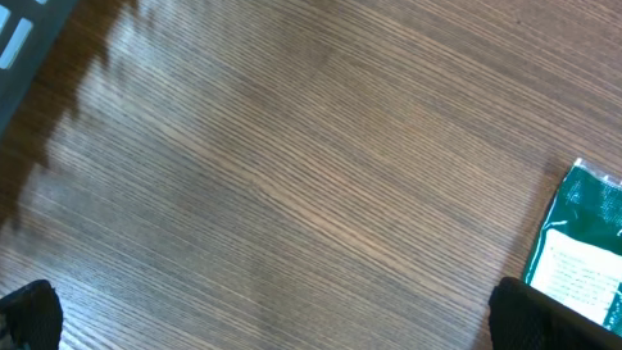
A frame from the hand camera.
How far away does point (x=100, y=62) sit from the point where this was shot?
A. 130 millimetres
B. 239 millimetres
B
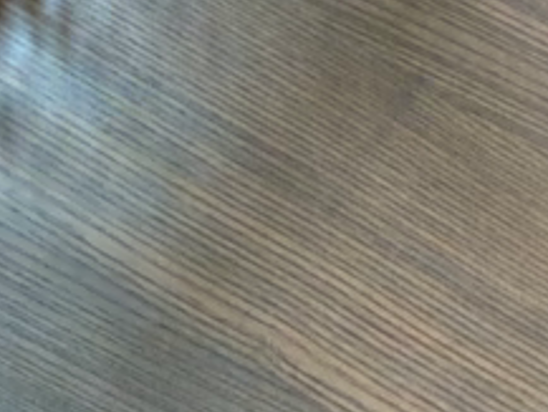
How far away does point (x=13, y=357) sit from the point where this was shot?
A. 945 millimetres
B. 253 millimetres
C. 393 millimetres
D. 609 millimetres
B
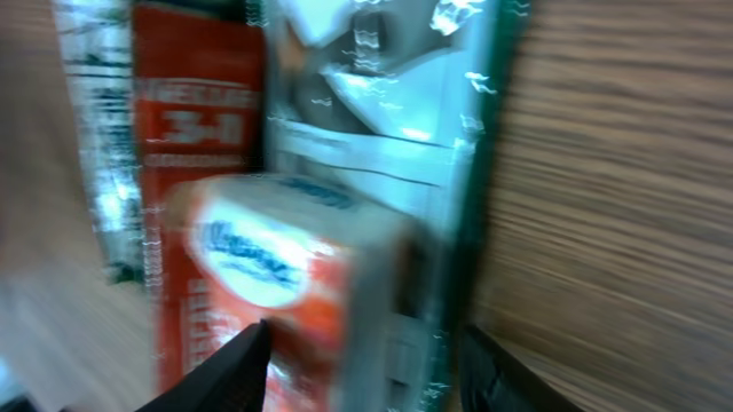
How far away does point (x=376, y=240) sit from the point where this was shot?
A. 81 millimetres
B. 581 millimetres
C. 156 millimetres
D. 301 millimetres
A
